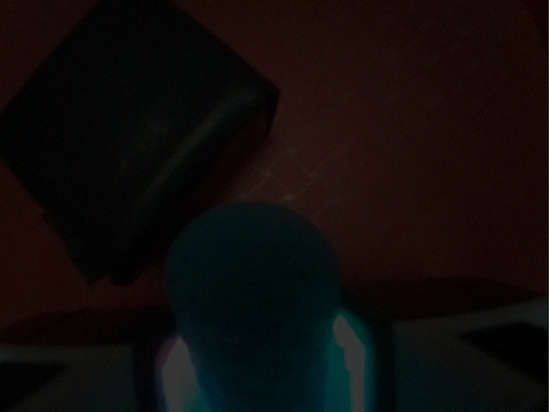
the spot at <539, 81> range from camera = 85 millimetres
